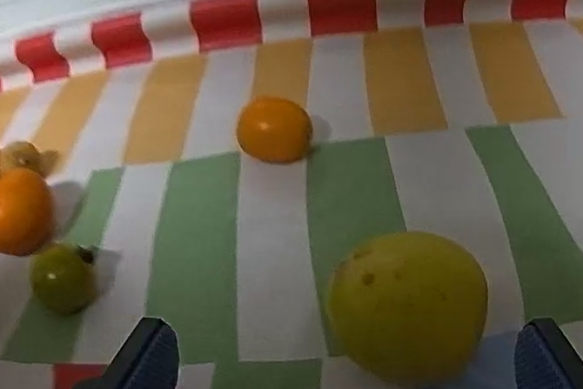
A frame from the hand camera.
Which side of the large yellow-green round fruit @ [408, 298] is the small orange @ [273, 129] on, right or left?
left
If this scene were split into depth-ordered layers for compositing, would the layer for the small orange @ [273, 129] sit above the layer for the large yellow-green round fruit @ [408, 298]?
no
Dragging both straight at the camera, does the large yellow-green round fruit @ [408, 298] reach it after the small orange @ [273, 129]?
no
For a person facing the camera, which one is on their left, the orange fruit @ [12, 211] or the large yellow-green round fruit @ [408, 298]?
the large yellow-green round fruit
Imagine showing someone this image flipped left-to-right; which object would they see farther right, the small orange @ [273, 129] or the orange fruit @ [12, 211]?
the orange fruit
